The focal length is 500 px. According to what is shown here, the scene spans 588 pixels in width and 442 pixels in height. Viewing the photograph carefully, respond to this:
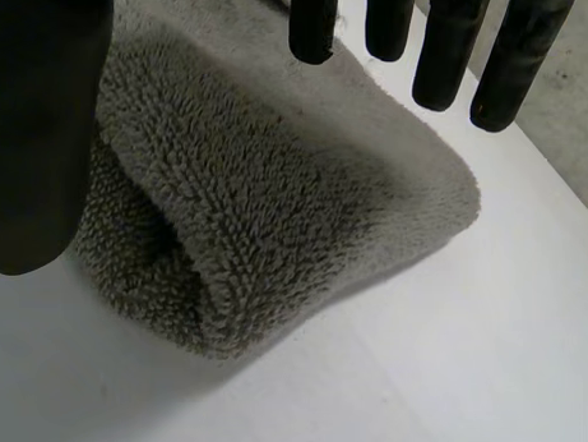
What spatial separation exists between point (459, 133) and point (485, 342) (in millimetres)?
257

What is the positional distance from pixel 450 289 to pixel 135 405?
18.1 centimetres

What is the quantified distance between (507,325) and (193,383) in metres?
0.203

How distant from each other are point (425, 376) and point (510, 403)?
2.43 inches

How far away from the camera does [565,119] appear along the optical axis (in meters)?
0.620

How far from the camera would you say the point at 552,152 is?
638 millimetres

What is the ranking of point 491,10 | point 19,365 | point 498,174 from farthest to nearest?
point 491,10, point 498,174, point 19,365

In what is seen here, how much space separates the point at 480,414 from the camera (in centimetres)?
22.2

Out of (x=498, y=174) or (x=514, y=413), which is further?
(x=498, y=174)

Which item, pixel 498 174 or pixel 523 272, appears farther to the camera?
pixel 498 174

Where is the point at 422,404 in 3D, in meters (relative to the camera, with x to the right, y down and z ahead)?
(0.052, 0.074, 0.202)

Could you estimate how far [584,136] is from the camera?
614 millimetres

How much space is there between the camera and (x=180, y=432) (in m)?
0.134

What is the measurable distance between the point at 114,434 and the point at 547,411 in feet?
0.742

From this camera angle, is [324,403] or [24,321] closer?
[24,321]

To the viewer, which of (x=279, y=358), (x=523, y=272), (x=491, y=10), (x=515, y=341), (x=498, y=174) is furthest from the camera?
(x=491, y=10)

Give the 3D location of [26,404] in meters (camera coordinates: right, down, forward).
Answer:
(-0.062, 0.042, 0.116)

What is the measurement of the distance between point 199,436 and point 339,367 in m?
0.065

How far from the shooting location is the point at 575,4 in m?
0.584

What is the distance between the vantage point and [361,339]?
0.659 ft

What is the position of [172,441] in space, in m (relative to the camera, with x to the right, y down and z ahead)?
(-0.032, 0.058, 0.132)

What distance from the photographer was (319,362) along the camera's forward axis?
0.592ft

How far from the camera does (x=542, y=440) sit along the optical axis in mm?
243
